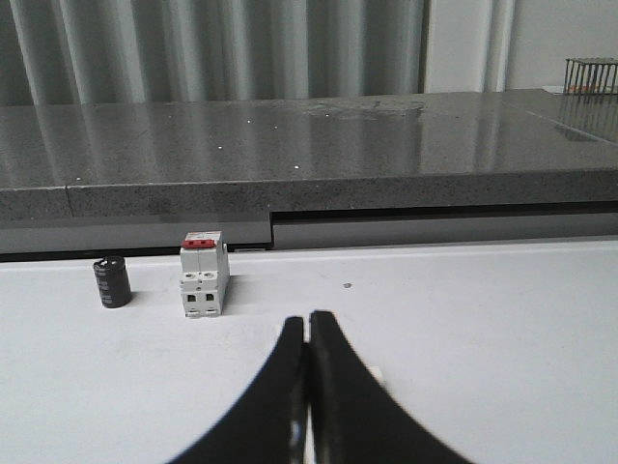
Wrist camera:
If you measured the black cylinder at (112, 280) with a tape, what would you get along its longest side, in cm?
5.3 cm.
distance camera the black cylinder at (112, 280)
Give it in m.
0.474 m.
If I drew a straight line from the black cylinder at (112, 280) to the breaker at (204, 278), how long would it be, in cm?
9.7 cm.
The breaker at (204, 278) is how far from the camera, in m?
0.454 m.
